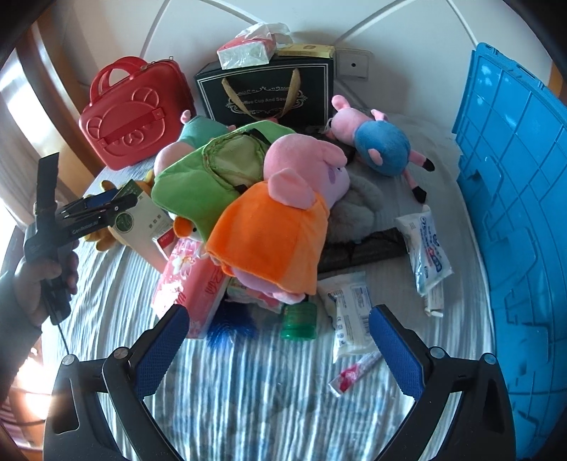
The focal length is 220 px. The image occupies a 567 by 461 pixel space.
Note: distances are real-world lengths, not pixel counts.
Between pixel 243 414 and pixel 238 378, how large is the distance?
0.154 feet

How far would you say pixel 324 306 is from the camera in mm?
244

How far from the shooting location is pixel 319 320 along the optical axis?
0.24 metres

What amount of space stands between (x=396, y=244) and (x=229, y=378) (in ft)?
0.90

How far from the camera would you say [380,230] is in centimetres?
27.4

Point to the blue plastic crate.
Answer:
[514,213]

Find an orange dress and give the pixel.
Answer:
(276, 220)

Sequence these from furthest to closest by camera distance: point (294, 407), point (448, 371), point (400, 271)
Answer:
point (400, 271)
point (294, 407)
point (448, 371)

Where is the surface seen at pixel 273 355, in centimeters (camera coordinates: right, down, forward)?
(-1.0, 13.2, 23.2)

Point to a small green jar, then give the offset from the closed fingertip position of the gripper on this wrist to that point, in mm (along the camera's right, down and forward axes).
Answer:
[298,321], offset (17, 48, 91)

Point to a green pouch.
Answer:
(198, 184)

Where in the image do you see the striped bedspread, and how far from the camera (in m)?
(248, 390), 0.212 m

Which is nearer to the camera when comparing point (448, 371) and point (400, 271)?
point (448, 371)

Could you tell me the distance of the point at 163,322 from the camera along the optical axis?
0.08 metres

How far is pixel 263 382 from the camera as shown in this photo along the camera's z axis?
0.22m

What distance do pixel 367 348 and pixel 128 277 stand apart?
374mm

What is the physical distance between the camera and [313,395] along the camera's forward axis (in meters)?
0.20

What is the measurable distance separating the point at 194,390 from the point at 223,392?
41 mm

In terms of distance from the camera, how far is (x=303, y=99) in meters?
0.32

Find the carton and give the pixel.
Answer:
[142,220]

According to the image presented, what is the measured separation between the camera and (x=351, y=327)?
0.674ft

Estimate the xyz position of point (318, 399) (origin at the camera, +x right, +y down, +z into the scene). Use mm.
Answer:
(41, 175, 196)

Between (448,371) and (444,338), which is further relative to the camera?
(444,338)
